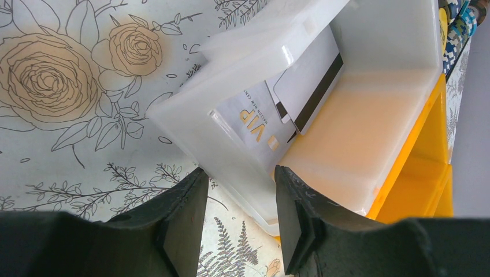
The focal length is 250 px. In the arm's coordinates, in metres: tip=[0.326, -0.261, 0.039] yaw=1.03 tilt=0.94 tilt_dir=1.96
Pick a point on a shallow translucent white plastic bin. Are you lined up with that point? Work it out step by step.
Shallow translucent white plastic bin: at (385, 30)
Where the gripper would land, going straight down: (242, 172)
Error right in the image ≈ 0.117 m
Error up in the image ≈ 0.096 m
Image right, in the arm's axes = (cos(yaw), sin(yaw)) = (cos(1.03), sin(1.03)) = (0.515, 0.857)
Image up, in the arm's axes = (-sin(yaw), cos(yaw)) = (-0.857, 0.515)
Move = error right * image right + error up * image up = 0.117 * (0.515, 0.857) + 0.096 * (-0.857, 0.515) = (-0.022, 0.150) m
Goal = tip + move = (0.326, -0.261) + (-0.022, 0.150) = (0.304, -0.111) m
Distance to move = sqrt((-0.022)^2 + 0.150^2) = 0.152 m
Lined up (within 0.02 m)? 0.152 >= 0.02, so no
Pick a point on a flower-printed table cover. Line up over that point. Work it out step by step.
Flower-printed table cover: at (99, 56)
Where the gripper would land, going straight down: (242, 172)
Error right in the image ≈ -0.067 m
Error up in the image ≈ 0.063 m
Image right, in the arm's axes = (cos(yaw), sin(yaw)) = (cos(1.03), sin(1.03)) = (0.515, 0.857)
Image up, in the arm's axes = (-sin(yaw), cos(yaw)) = (-0.857, 0.515)
Move = error right * image right + error up * image up = -0.067 * (0.515, 0.857) + 0.063 * (-0.857, 0.515) = (-0.088, -0.025) m
Goal = tip + move = (0.326, -0.261) + (-0.088, -0.025) = (0.238, -0.286) m
Distance to move = sqrt((-0.088)^2 + (-0.025)^2) = 0.091 m
Lined up already (within 0.02 m)? 0.091 >= 0.02, so no
